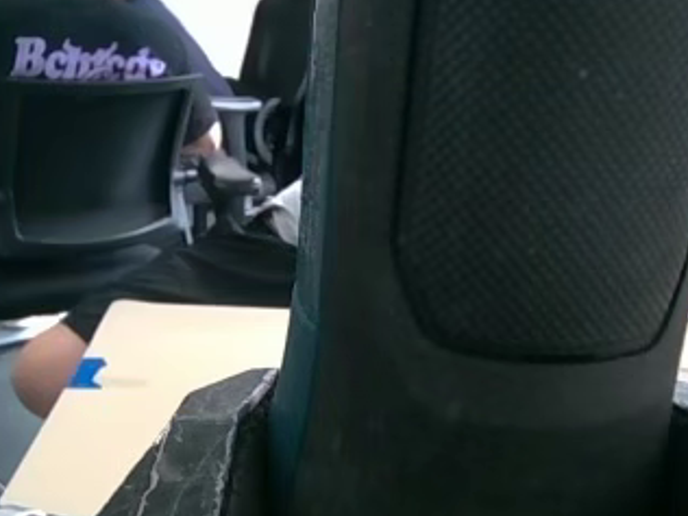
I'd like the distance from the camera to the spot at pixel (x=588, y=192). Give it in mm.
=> About 61 mm.
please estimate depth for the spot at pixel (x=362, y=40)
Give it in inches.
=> I'd estimate 2.5 in.
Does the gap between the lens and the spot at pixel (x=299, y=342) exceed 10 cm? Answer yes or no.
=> No
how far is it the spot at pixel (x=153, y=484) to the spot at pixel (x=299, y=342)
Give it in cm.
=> I get 1.7 cm.
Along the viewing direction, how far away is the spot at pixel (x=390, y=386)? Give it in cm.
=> Close to 6.7 cm.
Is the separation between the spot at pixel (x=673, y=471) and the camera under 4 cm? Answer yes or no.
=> No
